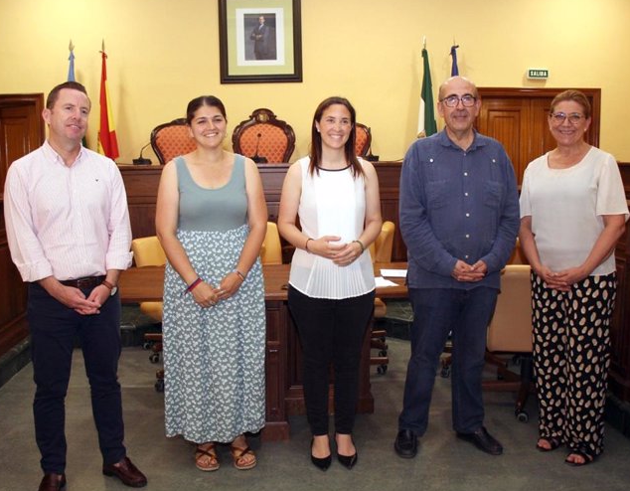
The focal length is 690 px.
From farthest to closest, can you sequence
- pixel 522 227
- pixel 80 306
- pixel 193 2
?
pixel 193 2
pixel 522 227
pixel 80 306

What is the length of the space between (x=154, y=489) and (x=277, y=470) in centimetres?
49

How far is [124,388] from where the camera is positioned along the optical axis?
4.02 meters

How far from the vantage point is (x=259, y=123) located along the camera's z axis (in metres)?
7.17

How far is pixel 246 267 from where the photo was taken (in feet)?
8.71

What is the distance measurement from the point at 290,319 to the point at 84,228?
111 cm

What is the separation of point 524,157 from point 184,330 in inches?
245

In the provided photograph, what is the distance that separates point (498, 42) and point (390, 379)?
495cm

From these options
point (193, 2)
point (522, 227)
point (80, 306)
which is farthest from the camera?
point (193, 2)

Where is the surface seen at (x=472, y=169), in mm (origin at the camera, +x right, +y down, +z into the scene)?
(632, -305, 2772)

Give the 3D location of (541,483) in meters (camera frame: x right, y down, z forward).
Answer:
(0.88, 0.93, 2.67)

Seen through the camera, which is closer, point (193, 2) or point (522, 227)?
point (522, 227)

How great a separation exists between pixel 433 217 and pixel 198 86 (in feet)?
17.7

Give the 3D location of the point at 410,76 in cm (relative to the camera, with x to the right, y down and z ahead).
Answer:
(107, -188, 769)

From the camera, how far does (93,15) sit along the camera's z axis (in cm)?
751

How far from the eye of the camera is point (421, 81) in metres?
7.69

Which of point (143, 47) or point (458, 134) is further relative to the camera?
point (143, 47)

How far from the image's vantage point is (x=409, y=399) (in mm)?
2971

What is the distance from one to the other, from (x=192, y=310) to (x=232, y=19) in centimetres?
552

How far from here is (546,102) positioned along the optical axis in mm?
7944

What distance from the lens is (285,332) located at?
10.2 ft

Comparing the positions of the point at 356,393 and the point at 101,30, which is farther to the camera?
the point at 101,30

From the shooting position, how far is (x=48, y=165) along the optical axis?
242 centimetres
